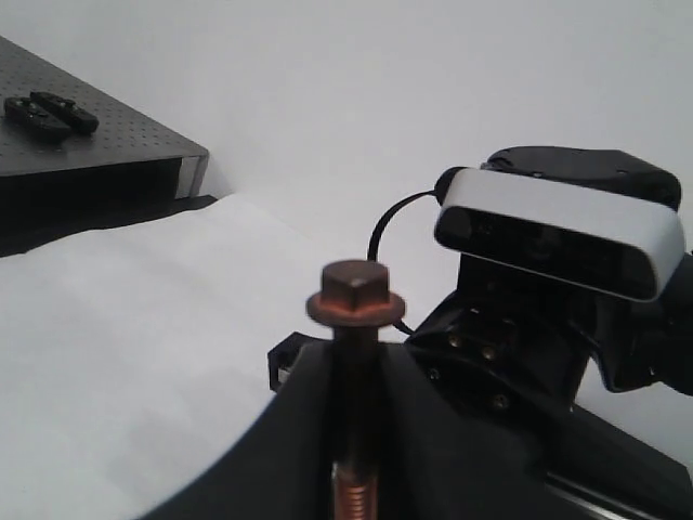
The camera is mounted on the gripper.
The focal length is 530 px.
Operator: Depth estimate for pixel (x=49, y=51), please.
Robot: About 95.7 centimetres.
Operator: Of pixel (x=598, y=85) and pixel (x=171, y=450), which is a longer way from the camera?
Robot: I think pixel (x=598, y=85).
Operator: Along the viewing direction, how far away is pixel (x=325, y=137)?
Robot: The depth is 78.7 centimetres.
